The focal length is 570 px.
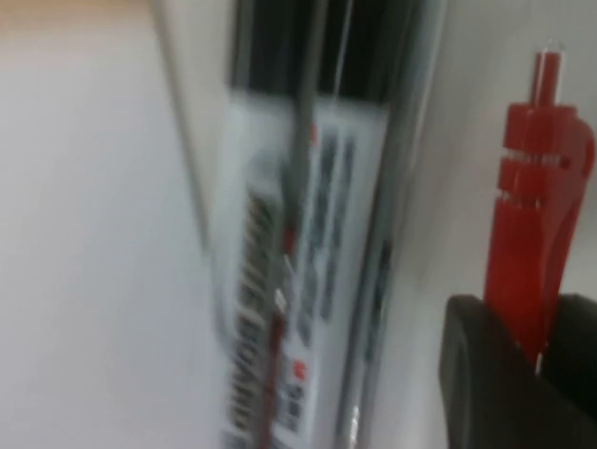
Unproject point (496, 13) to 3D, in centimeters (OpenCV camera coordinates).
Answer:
(4.4, -4.7, 13.1)

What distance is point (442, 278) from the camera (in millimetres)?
151

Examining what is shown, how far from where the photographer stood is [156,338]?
0.524 feet

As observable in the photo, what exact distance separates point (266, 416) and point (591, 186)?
0.097 meters

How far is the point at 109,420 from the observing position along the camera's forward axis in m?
0.165

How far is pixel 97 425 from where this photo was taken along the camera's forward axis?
0.166 m

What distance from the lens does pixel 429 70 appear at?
0.136 m

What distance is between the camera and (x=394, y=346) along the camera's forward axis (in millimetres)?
156

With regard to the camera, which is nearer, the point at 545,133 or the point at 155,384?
the point at 545,133

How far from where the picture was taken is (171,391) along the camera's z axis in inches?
6.39

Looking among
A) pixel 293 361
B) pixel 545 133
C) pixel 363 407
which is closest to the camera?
pixel 545 133

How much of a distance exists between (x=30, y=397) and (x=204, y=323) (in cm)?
5.6

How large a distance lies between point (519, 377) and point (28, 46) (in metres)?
0.138

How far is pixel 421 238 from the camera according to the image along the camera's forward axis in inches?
5.83

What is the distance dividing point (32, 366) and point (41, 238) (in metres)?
0.038

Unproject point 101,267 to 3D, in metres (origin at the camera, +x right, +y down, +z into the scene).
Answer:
(-0.054, 0.012, 0.158)

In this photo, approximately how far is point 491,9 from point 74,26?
0.101m

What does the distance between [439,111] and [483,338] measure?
0.064 meters

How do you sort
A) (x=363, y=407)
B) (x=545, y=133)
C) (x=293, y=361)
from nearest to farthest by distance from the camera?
(x=545, y=133) → (x=293, y=361) → (x=363, y=407)

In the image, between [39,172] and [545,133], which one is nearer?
[545,133]

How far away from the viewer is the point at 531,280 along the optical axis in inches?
4.13

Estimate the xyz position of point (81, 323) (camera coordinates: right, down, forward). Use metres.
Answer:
(-0.061, 0.028, 0.161)
